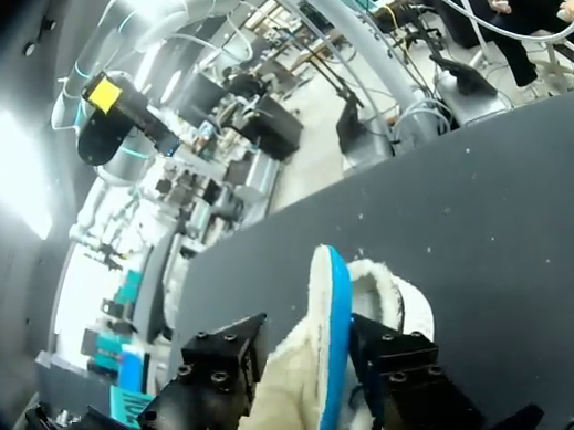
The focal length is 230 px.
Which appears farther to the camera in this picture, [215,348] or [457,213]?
[457,213]

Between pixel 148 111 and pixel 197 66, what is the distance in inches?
204.14

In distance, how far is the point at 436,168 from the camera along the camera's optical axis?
0.182 metres

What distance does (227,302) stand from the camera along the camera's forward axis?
356 mm

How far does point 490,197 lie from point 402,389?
0.159 meters

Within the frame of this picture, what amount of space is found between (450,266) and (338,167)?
4.942ft

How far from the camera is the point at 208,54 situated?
3898 millimetres

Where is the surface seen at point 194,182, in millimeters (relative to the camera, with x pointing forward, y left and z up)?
(3647, 1540, 546)

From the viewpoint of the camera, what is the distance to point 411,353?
0.215 feet

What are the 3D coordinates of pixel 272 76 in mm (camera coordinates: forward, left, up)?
(3540, 295, 2393)

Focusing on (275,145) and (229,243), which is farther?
(275,145)

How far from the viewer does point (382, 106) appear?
142.2 cm

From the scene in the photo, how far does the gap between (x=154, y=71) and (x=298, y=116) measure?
3537 mm

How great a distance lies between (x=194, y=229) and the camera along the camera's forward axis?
302.0 centimetres

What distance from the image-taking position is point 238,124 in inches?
81.24

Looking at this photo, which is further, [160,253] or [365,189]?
[160,253]

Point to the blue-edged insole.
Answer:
(331, 327)

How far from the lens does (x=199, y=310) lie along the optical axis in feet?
1.423
